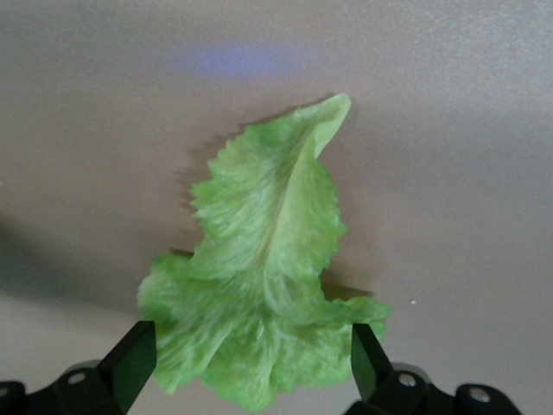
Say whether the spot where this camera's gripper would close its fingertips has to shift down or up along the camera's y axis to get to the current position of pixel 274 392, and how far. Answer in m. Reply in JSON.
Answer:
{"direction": "down", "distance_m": 0.040}

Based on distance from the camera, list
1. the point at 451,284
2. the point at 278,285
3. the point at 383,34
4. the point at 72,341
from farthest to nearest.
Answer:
1. the point at 72,341
2. the point at 451,284
3. the point at 278,285
4. the point at 383,34

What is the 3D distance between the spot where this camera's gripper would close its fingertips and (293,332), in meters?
0.018

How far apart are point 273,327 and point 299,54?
122mm

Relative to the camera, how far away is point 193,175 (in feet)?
0.456

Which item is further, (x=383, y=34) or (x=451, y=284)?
(x=451, y=284)

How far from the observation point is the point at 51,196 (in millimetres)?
144

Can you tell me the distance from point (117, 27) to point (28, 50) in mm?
34

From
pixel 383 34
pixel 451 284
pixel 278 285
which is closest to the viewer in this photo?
pixel 383 34

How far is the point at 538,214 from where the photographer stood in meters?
0.144

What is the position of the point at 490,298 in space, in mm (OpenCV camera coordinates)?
(105, 45, 165)

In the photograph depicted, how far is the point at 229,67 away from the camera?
4.71 inches

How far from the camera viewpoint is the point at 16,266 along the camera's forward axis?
162mm

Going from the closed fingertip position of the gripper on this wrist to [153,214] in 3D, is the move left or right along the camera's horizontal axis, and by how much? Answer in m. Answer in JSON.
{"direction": "left", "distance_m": 0.045}

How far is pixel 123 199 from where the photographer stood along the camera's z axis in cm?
14.4

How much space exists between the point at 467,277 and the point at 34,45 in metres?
0.203

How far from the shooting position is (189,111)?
12.7 cm

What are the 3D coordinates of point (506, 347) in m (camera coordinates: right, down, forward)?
(0.124, 0.075, 0.180)

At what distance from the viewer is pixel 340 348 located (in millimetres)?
171

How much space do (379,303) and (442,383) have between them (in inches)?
3.43

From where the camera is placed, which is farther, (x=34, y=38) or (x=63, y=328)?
(x=63, y=328)

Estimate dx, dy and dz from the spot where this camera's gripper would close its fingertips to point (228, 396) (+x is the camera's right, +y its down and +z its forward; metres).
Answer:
(-0.016, 0.040, 0.013)

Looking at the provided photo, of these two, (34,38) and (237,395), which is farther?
(237,395)

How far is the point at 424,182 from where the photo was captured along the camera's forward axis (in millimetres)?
138

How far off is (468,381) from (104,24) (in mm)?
253

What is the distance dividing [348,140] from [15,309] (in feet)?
0.624

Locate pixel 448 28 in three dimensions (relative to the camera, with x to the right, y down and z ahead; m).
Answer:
(0.058, -0.061, 0.112)
